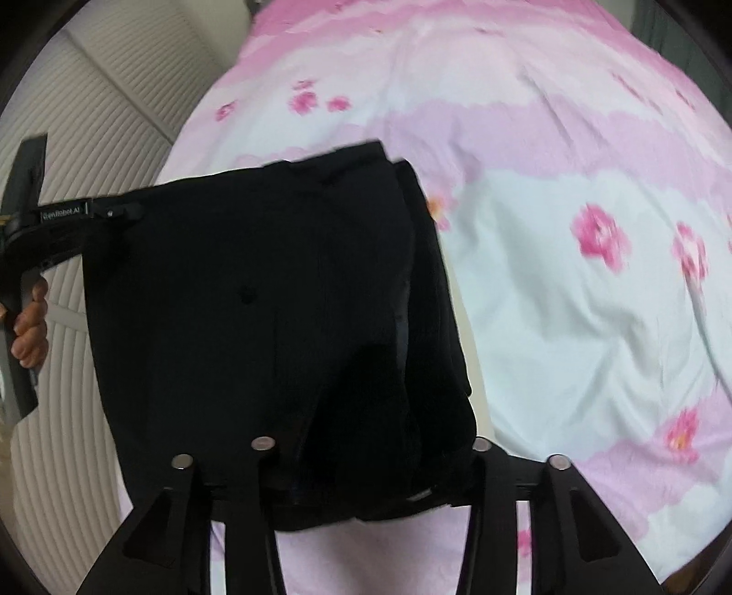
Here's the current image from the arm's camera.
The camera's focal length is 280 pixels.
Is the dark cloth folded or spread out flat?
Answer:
The dark cloth is folded.
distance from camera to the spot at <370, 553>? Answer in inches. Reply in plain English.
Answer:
Seen from the camera, the spot at <370, 553> lies at a depth of 7.0 inches.
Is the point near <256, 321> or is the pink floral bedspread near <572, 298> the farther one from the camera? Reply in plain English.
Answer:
As for the point near <256, 321> and the pink floral bedspread near <572, 298>, the farther away is the pink floral bedspread.
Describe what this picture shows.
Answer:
A folded black piece of cloth lies on a bed with pink and white floral bedding, with a dark gripper at the bottom and a hand holding another gripper at the left edge.
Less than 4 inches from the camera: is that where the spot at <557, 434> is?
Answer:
nope
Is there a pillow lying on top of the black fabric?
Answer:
No, there is no pillow on top of the black fabric.
